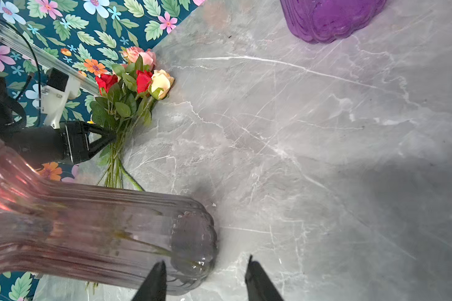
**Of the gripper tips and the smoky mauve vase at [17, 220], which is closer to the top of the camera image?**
the smoky mauve vase at [17, 220]

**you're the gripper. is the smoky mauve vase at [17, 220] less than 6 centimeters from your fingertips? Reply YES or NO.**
NO

